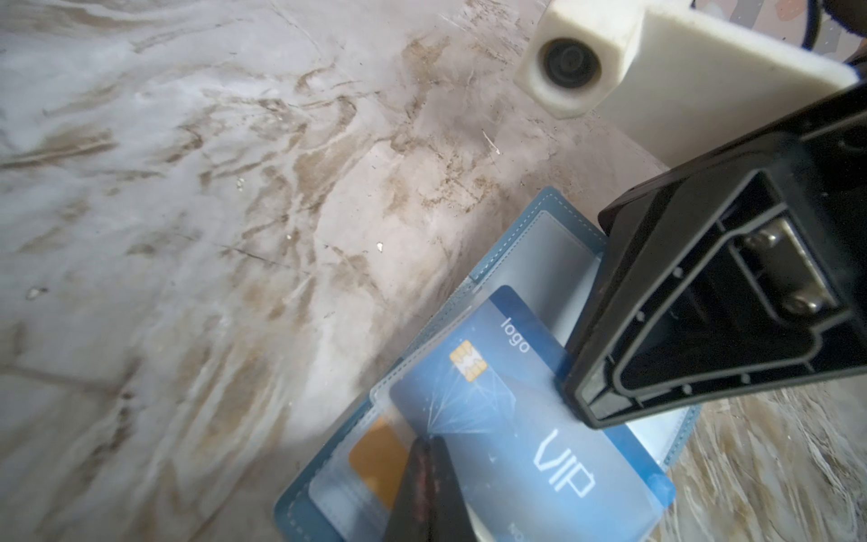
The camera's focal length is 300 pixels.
- The blue credit card at pixel <511, 450> — depth? Round it.
- 9 centimeters.
- Must the jaws be moved left so they line up with the blue credit card at pixel <511, 450>?
- No.
